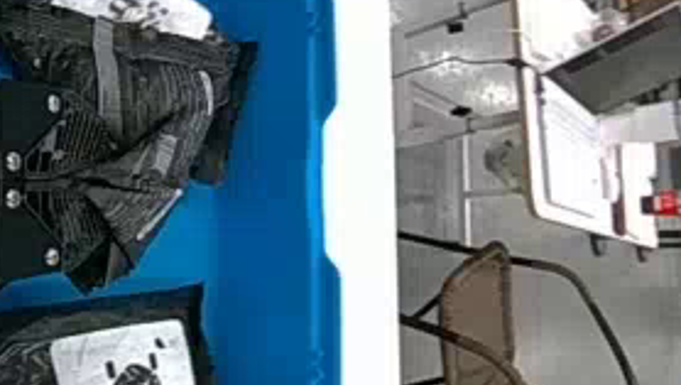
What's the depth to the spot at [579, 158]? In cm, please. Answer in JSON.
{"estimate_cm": 117.4}
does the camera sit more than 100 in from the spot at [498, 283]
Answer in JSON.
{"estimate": false}
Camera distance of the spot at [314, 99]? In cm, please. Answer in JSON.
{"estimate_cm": 28.8}
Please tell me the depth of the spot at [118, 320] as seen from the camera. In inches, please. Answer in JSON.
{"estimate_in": 9.1}
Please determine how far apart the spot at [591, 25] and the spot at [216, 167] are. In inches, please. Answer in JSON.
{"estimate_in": 57.1}
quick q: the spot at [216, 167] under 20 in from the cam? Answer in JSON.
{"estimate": true}
